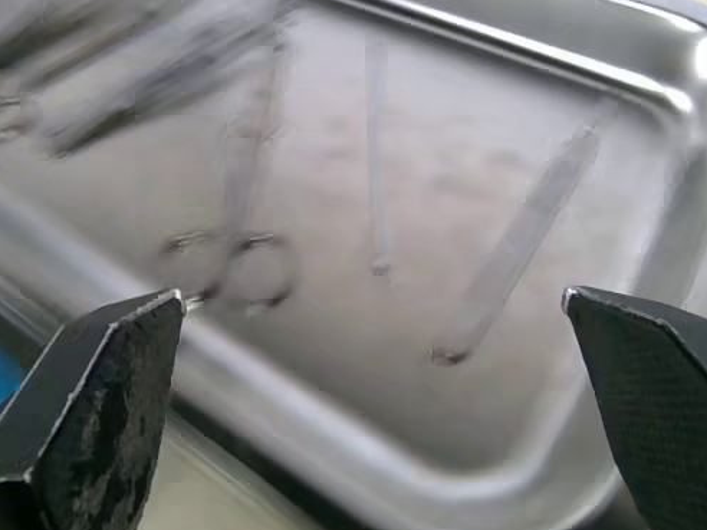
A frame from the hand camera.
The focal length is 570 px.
<question>quick check: the spot at pixel (x=164, y=384) or the spot at pixel (x=232, y=30) closer to cam?</question>
<answer>The spot at pixel (x=164, y=384).</answer>
<question>Of the two, the spot at pixel (x=405, y=144) and the spot at pixel (x=187, y=259), which one is farther back?</question>
<answer>The spot at pixel (x=405, y=144).</answer>
<question>What is the distance between the spot at pixel (x=232, y=30) and the spot at pixel (x=541, y=105), measured point to point in inches?</question>
<answer>About 4.8 inches.</answer>
<question>The spot at pixel (x=187, y=259) to the spot at pixel (x=405, y=144), how far in inches?</question>
<answer>About 3.2 inches.</answer>
<question>Check which of the spot at pixel (x=664, y=187) and the spot at pixel (x=326, y=128) is farther from the camera.</question>
<answer>The spot at pixel (x=326, y=128).</answer>
<question>What's the z-distance of the spot at pixel (x=541, y=105) from the camera in inches?</question>
<answer>About 7.7 inches.</answer>
